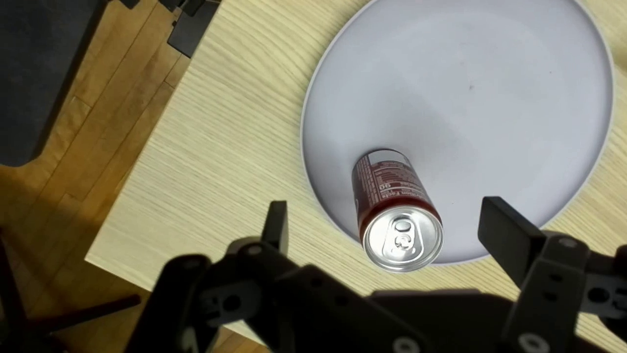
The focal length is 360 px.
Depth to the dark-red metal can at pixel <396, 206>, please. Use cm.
~23.1cm
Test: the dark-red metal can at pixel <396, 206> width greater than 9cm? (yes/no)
no
